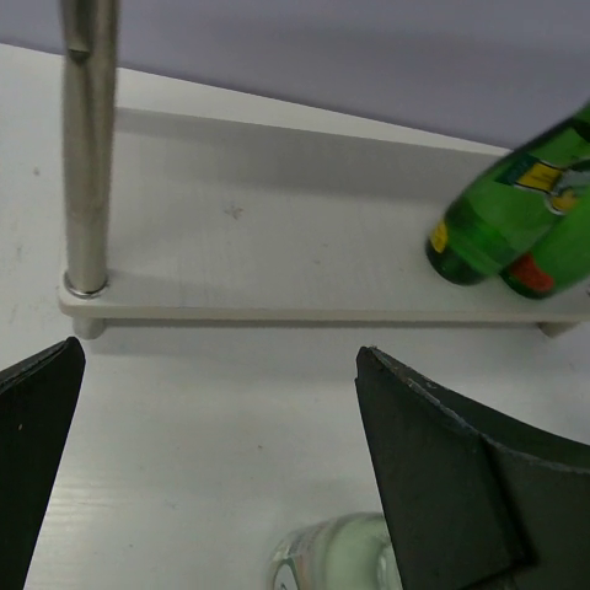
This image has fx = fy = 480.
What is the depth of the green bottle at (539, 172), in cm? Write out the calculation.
Actual size ≈ 5.2 cm
Opposite edges: (518, 150), (572, 205)
Apparent size = √((572 − 518)² + (205 − 150)²) = 77 px
Depth = focal length × actual size / apparent size = 480 × 5.2 / 77 = 32.4 cm
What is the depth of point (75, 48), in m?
0.171
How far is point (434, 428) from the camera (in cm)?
9.1
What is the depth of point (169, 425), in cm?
35.1
